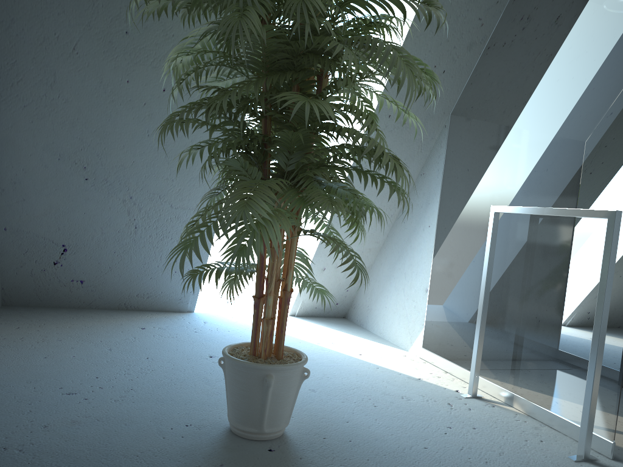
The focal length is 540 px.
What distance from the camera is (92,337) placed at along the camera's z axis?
2699 mm

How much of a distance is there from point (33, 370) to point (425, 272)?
78.6 inches

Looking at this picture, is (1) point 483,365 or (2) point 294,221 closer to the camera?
(2) point 294,221

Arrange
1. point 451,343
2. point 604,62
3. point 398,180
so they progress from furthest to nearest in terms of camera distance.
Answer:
point 451,343, point 604,62, point 398,180

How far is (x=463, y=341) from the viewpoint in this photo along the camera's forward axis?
2.69 metres

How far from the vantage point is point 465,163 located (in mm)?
2804

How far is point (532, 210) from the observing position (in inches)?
85.1

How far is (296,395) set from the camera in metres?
1.78

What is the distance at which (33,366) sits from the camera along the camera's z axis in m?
2.17

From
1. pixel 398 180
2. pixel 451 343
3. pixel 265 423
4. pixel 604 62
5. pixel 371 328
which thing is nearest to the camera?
pixel 398 180

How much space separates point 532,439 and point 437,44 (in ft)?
6.04

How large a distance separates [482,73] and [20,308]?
113 inches

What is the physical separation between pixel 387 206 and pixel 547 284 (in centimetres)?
127

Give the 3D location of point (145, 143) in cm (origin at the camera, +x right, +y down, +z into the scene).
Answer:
(-82, -45, 268)

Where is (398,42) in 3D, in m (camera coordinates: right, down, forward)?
(0.43, -0.95, 2.67)

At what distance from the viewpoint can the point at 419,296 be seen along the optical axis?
308cm

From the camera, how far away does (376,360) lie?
2854 millimetres

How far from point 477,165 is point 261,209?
172 cm

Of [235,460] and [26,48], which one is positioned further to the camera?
[26,48]

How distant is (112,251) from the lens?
3077 mm

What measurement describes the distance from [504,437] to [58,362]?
5.91ft

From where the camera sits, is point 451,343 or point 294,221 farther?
point 451,343

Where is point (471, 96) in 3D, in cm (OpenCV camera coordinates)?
(83, -71, 280)
